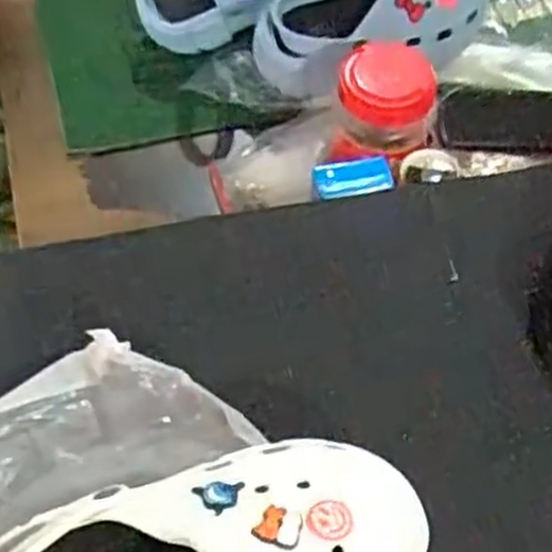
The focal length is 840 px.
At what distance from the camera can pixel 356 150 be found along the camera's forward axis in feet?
2.457

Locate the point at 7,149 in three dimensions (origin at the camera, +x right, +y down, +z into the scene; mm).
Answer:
(-254, -120, 843)

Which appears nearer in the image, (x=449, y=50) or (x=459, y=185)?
(x=459, y=185)

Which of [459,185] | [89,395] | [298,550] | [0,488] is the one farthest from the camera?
[459,185]

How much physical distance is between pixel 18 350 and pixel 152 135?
10.26 inches

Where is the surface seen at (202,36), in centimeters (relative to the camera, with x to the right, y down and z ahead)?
(-7.2, -24.5, 88.8)

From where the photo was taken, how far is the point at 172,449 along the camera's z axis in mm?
558

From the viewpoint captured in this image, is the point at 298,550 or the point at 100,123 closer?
the point at 298,550

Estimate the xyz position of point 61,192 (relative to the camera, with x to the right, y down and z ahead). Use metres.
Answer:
(-0.204, -0.080, 0.844)

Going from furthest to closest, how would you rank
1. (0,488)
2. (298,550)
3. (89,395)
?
(89,395)
(0,488)
(298,550)

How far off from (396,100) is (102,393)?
34.6 centimetres

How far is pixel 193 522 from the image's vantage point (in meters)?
0.450

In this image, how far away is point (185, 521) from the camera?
1.475 ft

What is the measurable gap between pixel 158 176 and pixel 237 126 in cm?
9.7

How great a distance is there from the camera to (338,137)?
0.793 m

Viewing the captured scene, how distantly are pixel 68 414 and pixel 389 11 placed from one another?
19.48 inches

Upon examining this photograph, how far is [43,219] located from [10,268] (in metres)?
0.065

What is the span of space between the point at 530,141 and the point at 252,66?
298 millimetres

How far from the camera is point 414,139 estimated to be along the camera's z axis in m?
0.752

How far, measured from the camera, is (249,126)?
0.869m

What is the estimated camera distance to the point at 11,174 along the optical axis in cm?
84.7

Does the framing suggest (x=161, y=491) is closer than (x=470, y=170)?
Yes

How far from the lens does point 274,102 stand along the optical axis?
2.857 feet
